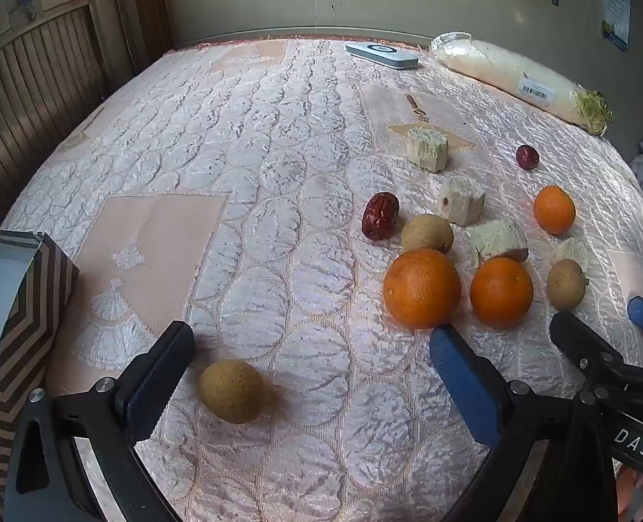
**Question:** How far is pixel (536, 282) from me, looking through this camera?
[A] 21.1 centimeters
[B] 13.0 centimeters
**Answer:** B

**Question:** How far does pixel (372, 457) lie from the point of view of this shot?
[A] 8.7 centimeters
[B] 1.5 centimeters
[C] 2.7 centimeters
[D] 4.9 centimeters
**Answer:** A

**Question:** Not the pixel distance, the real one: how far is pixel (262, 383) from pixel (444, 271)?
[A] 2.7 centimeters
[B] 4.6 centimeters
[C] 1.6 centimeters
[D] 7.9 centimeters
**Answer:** D

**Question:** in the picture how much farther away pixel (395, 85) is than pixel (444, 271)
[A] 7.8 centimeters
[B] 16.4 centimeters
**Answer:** B

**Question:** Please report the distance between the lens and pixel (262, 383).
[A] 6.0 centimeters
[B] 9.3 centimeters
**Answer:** B

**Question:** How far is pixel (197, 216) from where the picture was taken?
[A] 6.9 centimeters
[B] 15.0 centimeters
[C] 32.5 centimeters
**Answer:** B

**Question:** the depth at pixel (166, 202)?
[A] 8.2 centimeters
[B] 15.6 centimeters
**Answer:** B

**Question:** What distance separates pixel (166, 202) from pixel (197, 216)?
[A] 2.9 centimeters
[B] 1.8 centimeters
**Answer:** A

